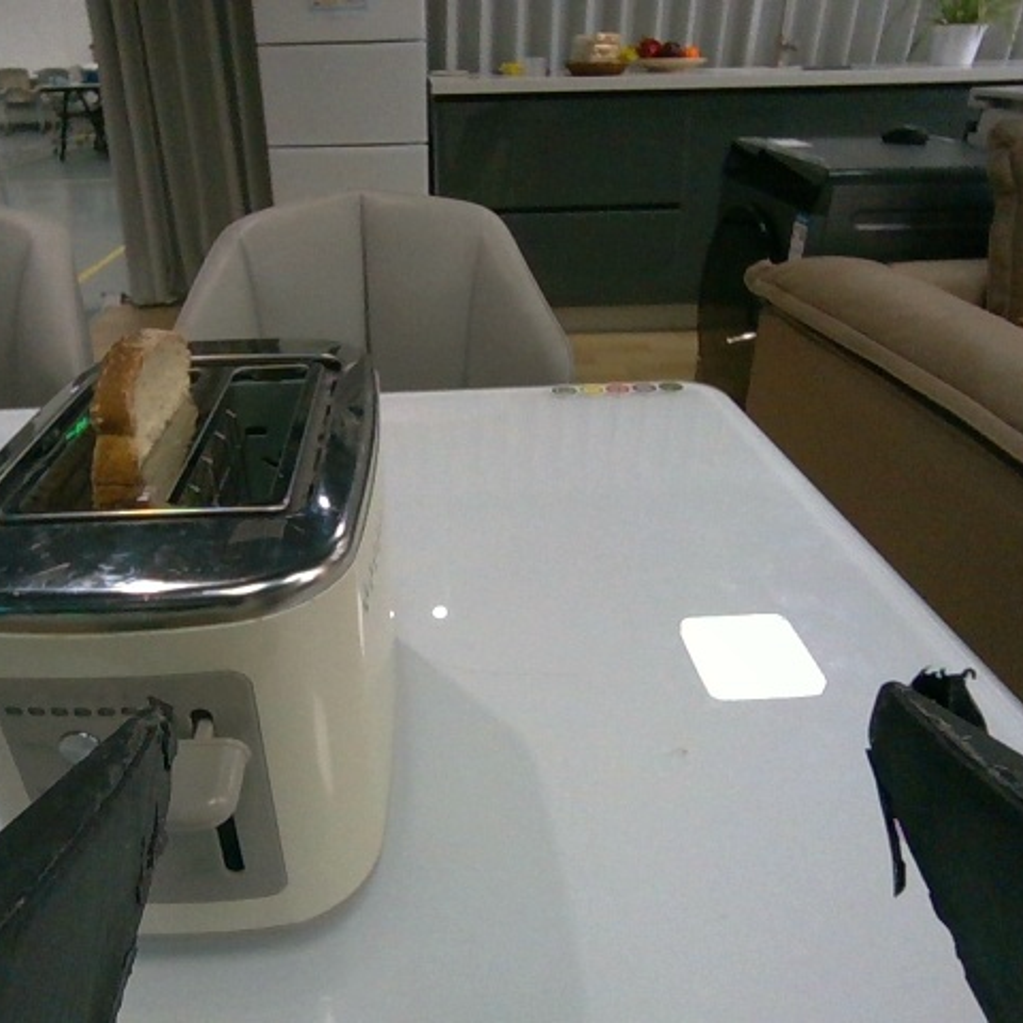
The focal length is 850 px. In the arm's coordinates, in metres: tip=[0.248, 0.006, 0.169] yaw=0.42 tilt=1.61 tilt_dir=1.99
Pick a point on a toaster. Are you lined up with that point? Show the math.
Toaster: pixel (229, 602)
Going straight down, the gripper lands: below the image
Offset right in the image ≈ -0.068 m
Offset up in the image ≈ 0.133 m
Image right, in the arm's axes = (cos(yaw), sin(yaw)) = (cos(0.42), sin(0.42)) = (0.913, 0.408)
Image up, in the arm's axes = (-sin(yaw), cos(yaw)) = (-0.408, 0.913)
Move = offset right * image right + offset up * image up = -0.068 * (0.913, 0.408) + 0.133 * (-0.408, 0.913) = (-0.116, 0.094) m
Goal = tip + move = (0.248, 0.006) + (-0.116, 0.094) = (0.132, 0.100) m
Length of the move = sqrt((-0.116)^2 + 0.094^2) = 0.149 m
Lined up (within 0.02 m)? 0.149 >= 0.02, so no
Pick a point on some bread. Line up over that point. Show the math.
Bread: pixel (143, 414)
Going straight down, the gripper lands: below the image
Offset right in the image ≈ -0.116 m
Offset up in the image ≈ 0.227 m
Image right, in the arm's axes = (cos(yaw), sin(yaw)) = (cos(0.42), sin(0.42)) = (0.913, 0.408)
Image up, in the arm's axes = (-sin(yaw), cos(yaw)) = (-0.408, 0.913)
Move = offset right * image right + offset up * image up = -0.116 * (0.913, 0.408) + 0.227 * (-0.408, 0.913) = (-0.199, 0.160) m
Goal = tip + move = (0.248, 0.006) + (-0.199, 0.160) = (0.049, 0.166) m
Length of the move = sqrt((-0.199)^2 + 0.160^2) = 0.255 m
Lined up before the move (within 0.02 m)? 0.255 >= 0.02, so no
